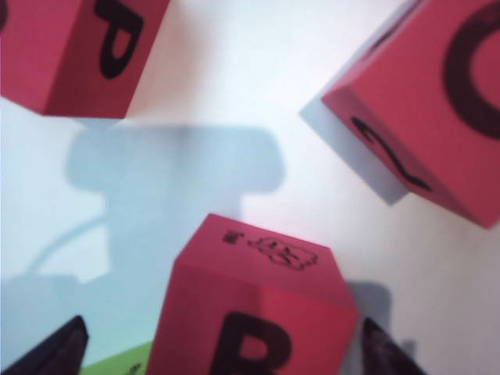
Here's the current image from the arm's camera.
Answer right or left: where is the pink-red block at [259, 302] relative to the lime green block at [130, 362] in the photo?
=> right
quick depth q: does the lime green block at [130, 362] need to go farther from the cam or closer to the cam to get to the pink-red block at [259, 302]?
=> closer
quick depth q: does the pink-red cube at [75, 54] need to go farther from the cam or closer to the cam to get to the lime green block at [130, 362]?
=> farther
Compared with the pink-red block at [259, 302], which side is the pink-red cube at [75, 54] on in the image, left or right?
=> left
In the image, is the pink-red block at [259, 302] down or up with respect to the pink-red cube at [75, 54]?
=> down
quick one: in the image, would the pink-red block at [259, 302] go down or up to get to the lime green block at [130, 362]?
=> down
